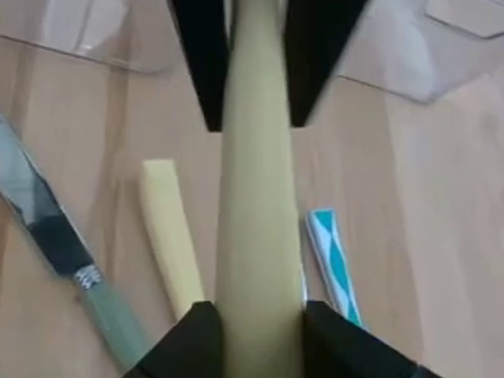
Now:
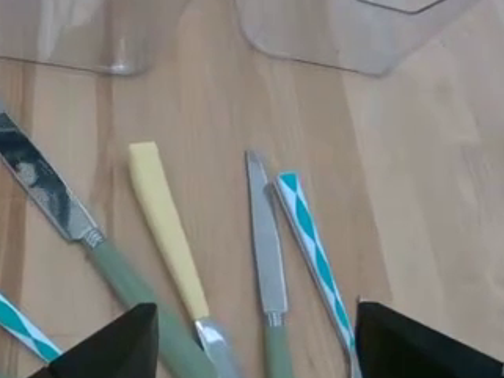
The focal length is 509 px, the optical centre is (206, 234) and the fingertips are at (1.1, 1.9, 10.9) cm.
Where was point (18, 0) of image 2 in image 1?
out of view
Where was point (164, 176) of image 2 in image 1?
[181, 203]
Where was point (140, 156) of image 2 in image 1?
[155, 176]
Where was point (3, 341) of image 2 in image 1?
out of view
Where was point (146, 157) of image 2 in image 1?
[162, 179]
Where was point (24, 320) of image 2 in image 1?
out of view
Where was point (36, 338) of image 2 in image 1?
out of view
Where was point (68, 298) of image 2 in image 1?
[48, 353]
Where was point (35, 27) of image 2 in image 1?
[41, 3]
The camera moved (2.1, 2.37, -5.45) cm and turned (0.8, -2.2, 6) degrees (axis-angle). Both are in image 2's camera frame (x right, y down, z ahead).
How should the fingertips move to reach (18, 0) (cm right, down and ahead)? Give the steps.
Same point in image 1: out of view, so can't triangulate
Depth by eye ≈ 26.7 cm
Right of the camera ≈ -10.0 cm
Down from the camera ≈ -12.4 cm
Offset = (right, down, depth) - fingertips = (-10.0, -12.4, 26.7) - (1.1, 1.9, 10.9) = (-11.1, -14.3, 15.8) cm
Between the fingers? no
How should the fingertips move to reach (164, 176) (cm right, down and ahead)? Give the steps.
Same point in image 1: (181, 203)
Lens distortion: small
With the camera's turn undone = (181, 203) rotated by (-0.8, 2.2, -6) degrees = (198, 212)
Shift in y = 212 - 176 = 36 px
Pixels from centre = 212 - 234 = -22 px
Depth = (focal length * move down - pixels from centre * move ahead) / shift = (509 * 2.37 - (-22) * (-5.45)) / 36 = (1206.33 - 119.9) / 36 = 1086.43 / 36 = 30.2 cm
Right of the camera = (x - centre x) * depth / focal length = (164 - 206) * 30.2 / 509 = -2.5 cm
Down from the camera = (y - centre y) * depth / focal length = (176 - 234) * 30.2 / 509 = -3.4 cm
Offset = (right, down, depth) - fingertips = (-2.5, -3.4, 30.2) - (1.1, 1.9, 10.9) = (-3.6, -5.3, 19.3) cm
Between the fingers? no
